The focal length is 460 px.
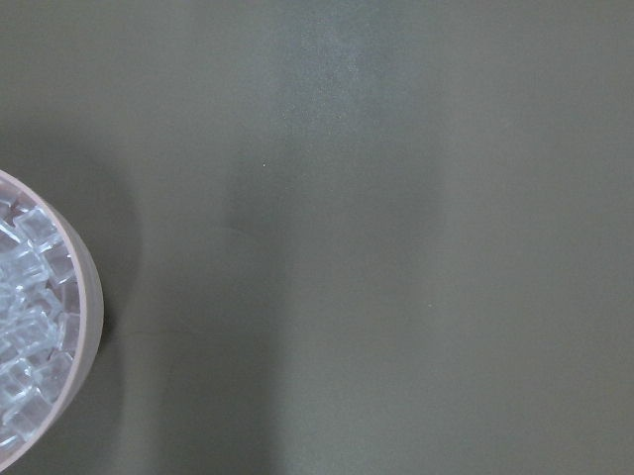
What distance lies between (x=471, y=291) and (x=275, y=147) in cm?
19.7

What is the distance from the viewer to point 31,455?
1.146 feet

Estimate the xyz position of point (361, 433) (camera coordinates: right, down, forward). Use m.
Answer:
(0.033, 0.154, 0.355)

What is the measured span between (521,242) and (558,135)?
0.097m

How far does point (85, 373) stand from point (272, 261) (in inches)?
5.95

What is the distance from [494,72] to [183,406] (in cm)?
37.2

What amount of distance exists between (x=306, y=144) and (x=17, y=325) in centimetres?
24.4

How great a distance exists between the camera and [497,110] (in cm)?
38.4

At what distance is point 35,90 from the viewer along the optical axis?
379 millimetres

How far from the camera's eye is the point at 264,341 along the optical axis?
36.1 centimetres

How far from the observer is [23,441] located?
0.279 meters

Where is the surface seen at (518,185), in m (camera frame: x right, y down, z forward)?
(0.165, -0.042, 0.377)

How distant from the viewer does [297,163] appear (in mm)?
376

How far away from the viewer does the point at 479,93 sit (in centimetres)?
38.5

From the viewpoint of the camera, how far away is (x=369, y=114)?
1.252 feet

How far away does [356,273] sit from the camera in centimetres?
36.8

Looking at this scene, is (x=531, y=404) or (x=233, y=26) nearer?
(x=531, y=404)

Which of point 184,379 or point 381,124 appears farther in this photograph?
point 381,124

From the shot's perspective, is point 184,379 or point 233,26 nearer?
point 184,379

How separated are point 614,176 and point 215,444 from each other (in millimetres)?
388

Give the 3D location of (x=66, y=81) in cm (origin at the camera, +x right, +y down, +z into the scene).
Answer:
(-20.9, -12.9, 38.0)
